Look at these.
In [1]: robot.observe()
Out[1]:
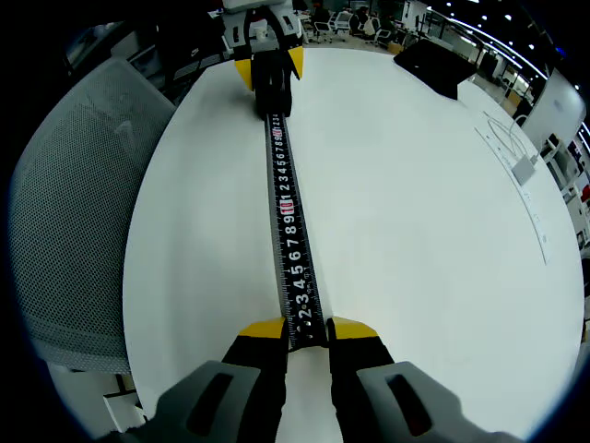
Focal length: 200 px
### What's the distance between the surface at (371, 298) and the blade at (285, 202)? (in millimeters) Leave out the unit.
99

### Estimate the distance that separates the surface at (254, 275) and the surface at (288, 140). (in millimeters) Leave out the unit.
139

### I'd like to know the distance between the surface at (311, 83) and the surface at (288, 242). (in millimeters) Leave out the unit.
290

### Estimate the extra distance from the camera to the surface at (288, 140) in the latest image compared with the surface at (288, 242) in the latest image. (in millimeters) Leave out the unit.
50

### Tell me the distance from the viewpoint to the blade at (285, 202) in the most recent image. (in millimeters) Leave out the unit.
156

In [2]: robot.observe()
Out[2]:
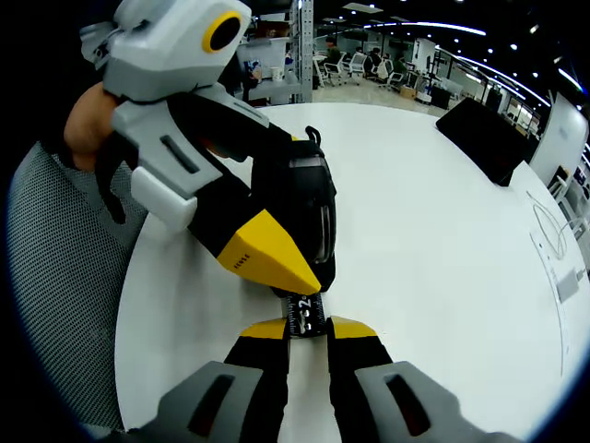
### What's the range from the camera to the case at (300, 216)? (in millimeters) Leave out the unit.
92

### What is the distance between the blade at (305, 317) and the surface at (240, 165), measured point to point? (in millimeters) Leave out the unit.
208

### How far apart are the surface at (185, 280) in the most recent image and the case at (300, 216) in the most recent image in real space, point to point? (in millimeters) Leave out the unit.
122

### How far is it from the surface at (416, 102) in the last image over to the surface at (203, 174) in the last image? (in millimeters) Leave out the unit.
4748

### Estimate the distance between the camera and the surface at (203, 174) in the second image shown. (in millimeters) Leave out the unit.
76

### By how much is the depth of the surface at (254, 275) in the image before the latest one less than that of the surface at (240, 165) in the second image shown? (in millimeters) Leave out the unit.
103

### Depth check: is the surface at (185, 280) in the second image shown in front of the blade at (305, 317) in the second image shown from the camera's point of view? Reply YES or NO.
NO

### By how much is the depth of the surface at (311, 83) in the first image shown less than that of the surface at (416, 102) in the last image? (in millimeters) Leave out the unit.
2825

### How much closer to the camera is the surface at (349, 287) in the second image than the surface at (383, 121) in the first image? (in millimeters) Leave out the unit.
80

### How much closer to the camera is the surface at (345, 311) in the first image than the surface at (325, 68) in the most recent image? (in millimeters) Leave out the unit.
3202

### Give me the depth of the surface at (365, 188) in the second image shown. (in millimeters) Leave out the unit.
206

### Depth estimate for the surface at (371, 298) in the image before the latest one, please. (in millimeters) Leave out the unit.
130

